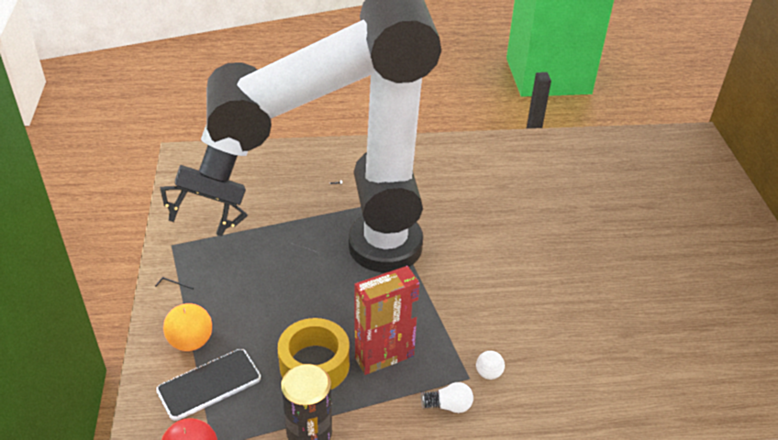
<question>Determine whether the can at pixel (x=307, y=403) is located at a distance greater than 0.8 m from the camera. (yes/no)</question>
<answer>yes</answer>
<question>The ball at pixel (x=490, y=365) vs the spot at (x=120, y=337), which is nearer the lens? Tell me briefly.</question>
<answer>The ball at pixel (x=490, y=365), I think.</answer>
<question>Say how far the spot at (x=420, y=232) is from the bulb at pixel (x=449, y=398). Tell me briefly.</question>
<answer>I get 0.35 m.</answer>
